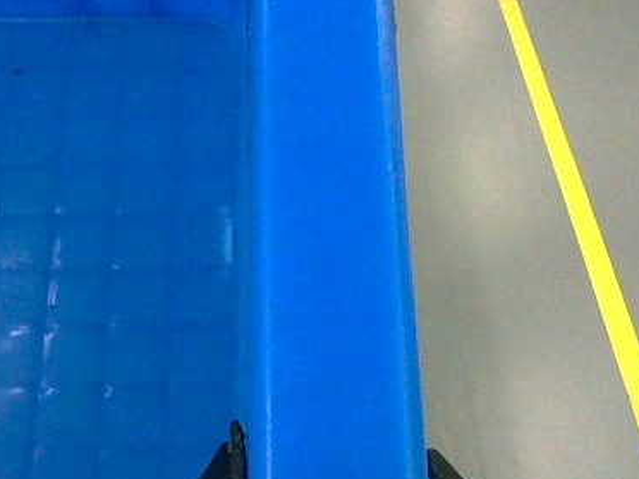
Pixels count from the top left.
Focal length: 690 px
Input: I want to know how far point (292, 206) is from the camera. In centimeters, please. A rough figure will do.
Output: 8
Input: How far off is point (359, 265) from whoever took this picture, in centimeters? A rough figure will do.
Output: 8
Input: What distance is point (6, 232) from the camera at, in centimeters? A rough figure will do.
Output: 24
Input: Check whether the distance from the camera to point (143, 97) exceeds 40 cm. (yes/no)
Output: no
